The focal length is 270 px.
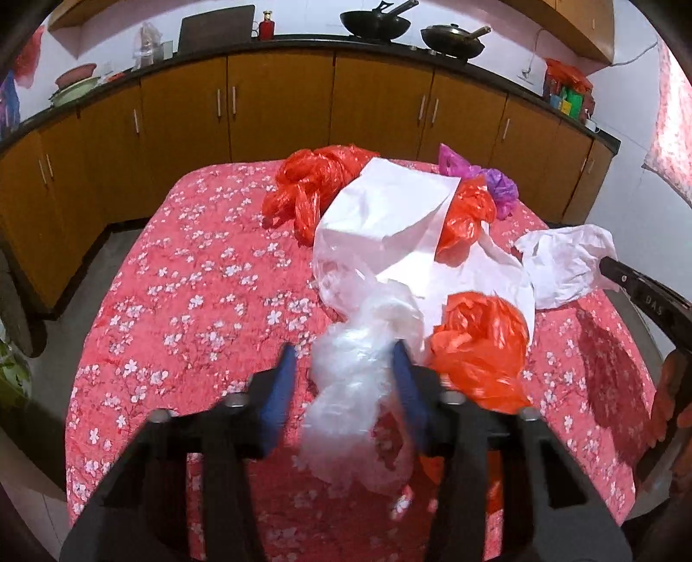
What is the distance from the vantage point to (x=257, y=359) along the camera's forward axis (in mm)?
145

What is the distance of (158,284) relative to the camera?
0.175m

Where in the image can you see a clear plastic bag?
(359, 372)

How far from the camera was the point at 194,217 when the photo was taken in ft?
0.804

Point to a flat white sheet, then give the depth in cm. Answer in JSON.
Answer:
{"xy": [389, 216], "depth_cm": 18.8}

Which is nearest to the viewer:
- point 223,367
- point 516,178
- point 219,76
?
point 223,367

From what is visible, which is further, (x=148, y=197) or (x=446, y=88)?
(x=148, y=197)

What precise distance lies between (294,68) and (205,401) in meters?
0.997

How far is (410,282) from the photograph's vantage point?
0.196 metres

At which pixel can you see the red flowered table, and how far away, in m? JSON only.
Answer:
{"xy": [207, 276], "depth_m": 0.187}

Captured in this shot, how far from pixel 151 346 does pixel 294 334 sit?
0.099 m

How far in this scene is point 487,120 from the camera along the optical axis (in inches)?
35.10

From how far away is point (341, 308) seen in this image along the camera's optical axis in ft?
0.550

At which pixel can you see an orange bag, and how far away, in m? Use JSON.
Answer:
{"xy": [479, 346], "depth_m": 0.117}

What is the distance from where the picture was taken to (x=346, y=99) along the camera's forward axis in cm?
81.1

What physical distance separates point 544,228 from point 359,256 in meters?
0.327

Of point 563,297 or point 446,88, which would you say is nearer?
point 563,297

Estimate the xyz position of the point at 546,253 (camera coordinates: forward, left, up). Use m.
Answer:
(0.207, -0.198, 0.027)

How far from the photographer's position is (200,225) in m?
0.235

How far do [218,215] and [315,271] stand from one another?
133 mm

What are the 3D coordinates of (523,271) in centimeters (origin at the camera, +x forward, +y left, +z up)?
(20.7, -16.5, 1.0)
